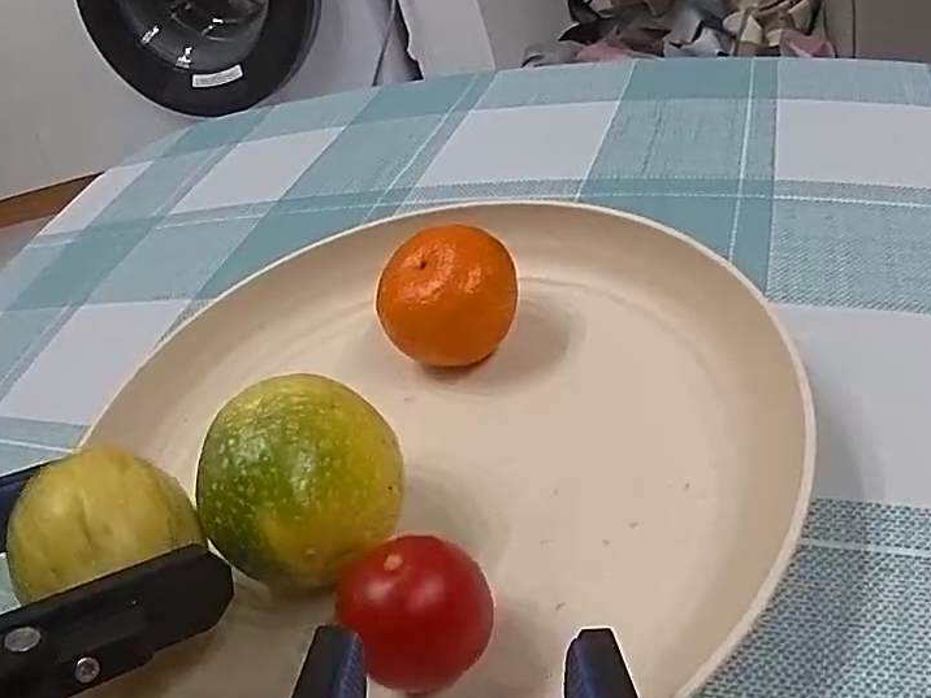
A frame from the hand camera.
Would the orange @ (450,286) be too wide for fingers opened to 90 millimeters? Reply YES or NO.
NO

If the plate @ (623,468) stays put, which way does the orange @ (450,286) go to reach it, right or left?
Right

To bring the red fruit @ (414,597) to the plate @ (623,468), should the robot move it toward the left or the right side of the image?
Right

If the orange @ (450,286) were slid to the red fruit @ (414,597), which way would it move in the image, down or up?
Down

On the screen, to get to the orange @ (450,286), which vertical direction does the plate @ (623,468) need to take?
Up

